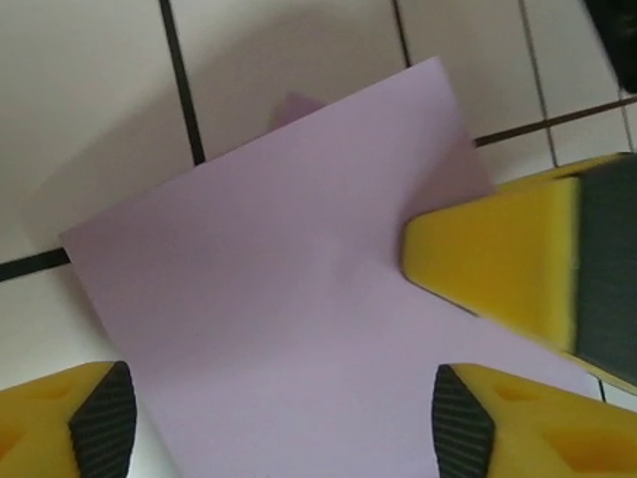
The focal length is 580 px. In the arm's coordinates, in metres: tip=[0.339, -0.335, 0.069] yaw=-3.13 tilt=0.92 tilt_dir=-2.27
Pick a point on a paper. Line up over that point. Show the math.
Paper: at (282, 350)
Where the gripper would land: (142, 360)
Gap right in the picture ≈ 0.029 m
Gap up in the picture ≈ 0.002 m
Picture right, in the arm's axes = (cos(yaw), sin(yaw)) = (cos(-3.13), sin(-3.13)) = (-1.000, -0.012)
Picture up, in the arm's axes = (-sin(yaw), cos(yaw)) = (0.012, -1.000)
Move = gap right * picture right + gap up * picture up = 0.029 * (-1.000, -0.012) + 0.002 * (0.012, -1.000) = (-0.029, -0.002) m
Goal = tip + move = (0.339, -0.335) + (-0.029, -0.002) = (0.310, -0.337) m
Length of the move = sqrt((-0.029)^2 + (-0.002)^2) = 0.029 m
Lined up before moving (within 0.02 m)? 0.029 >= 0.02, so no
